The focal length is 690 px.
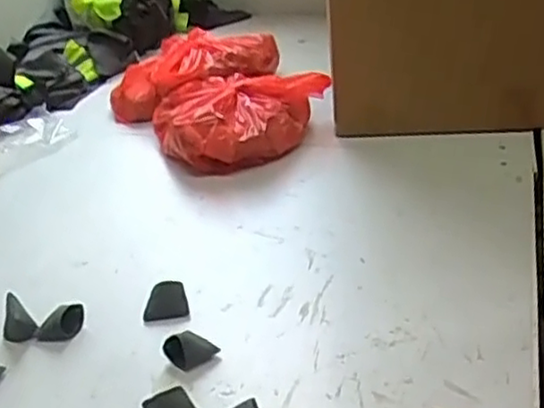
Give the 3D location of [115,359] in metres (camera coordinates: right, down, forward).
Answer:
(-0.143, 0.142, 0.633)

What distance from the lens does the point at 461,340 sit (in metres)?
0.61

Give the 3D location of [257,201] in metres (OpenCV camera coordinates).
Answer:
(-0.018, -0.003, 0.839)

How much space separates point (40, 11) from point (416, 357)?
3.188 feet

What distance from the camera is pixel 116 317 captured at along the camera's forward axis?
68.5cm

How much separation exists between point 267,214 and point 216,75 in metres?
0.30

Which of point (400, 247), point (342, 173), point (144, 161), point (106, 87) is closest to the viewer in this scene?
point (400, 247)

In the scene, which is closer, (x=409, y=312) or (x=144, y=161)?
(x=409, y=312)

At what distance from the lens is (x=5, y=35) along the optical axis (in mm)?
1162

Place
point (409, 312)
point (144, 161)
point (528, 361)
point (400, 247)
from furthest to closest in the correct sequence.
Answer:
point (144, 161) > point (400, 247) > point (409, 312) > point (528, 361)

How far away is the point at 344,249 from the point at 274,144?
22.9 cm

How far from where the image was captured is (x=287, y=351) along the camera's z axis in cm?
62.2

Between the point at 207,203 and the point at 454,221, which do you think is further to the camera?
the point at 207,203

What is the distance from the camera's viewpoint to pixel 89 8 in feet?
4.12

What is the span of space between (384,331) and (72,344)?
0.29 m

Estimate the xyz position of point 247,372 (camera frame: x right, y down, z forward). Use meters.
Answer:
(-0.022, 0.148, 0.605)

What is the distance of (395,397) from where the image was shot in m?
0.56

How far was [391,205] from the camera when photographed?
78.2 cm

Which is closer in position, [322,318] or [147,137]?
[322,318]

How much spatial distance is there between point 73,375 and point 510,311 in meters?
0.40

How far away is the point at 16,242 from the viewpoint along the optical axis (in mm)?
803

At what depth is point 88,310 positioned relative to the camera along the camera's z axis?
0.70 meters

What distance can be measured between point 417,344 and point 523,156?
14.19 inches
